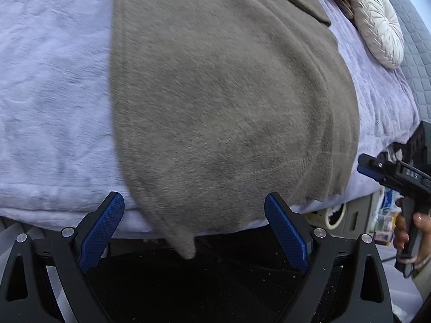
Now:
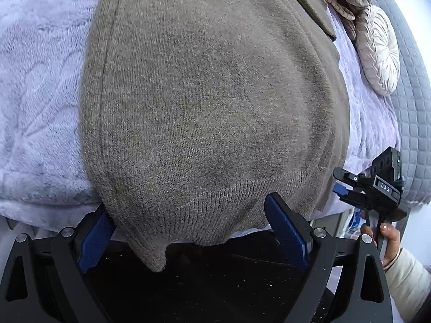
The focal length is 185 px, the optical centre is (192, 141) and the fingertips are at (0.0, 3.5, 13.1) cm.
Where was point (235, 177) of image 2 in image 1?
[237, 170]
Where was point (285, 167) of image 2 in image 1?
[283, 157]
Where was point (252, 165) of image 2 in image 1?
[251, 158]
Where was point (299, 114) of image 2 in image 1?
[291, 109]
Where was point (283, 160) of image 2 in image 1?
[279, 152]
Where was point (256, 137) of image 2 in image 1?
[249, 136]
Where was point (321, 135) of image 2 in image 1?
[317, 123]
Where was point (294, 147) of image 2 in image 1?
[289, 138]
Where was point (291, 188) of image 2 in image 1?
[295, 174]
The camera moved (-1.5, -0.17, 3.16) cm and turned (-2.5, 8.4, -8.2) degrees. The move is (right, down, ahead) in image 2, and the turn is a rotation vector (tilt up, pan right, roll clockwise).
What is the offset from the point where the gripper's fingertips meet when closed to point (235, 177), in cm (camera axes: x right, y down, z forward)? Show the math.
Match in image 1: (237, 170)
Lens distortion: small
Corrected for the turn = (237, 170) rotated by (2.5, -8.4, 8.2) degrees = (205, 165)
Parallax in x = 205 - 235 = -30 px
Pixels from centre = 205 - 192 = 13 px
Depth = (focal length · move right - pixels from centre · move ahead) / parallax = (185 · (-1.5) - 13 · 3.16) / (-30) = (-277.5 - 41.08) / (-30) = -318.58 / (-30) = 10.6 cm
Right of the camera ≈ 2.6 cm
Down from the camera ≈ 2.2 cm
From the fingertips = (right, down, depth) - fingertips = (2.6, 2.2, 10.6) - (0.0, 3.5, 13.1) = (2.6, -1.3, -2.5) cm
Between the fingers? no
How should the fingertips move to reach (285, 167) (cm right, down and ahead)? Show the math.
Match in image 1: (283, 157)
Lens distortion: large, but it has little effect on this depth
Corrected for the turn = (283, 157) rotated by (2.5, -8.4, 8.2) degrees = (249, 158)
Parallax in x = 249 - 285 = -36 px
Pixels from centre = 249 - 192 = 57 px
Depth = (focal length · move right - pixels from centre · move ahead) / parallax = (185 · (-1.5) - 57 · 3.16) / (-36) = (-277.5 - 180.12) / (-36) = -457.62 / (-36) = 12.7 cm
Right of the camera ≈ 7.1 cm
Down from the camera ≈ 2.0 cm
From the fingertips = (right, down, depth) - fingertips = (7.1, 2.0, 12.7) - (0.0, 3.5, 13.1) = (7.1, -1.5, -0.4) cm
Between the fingers? no
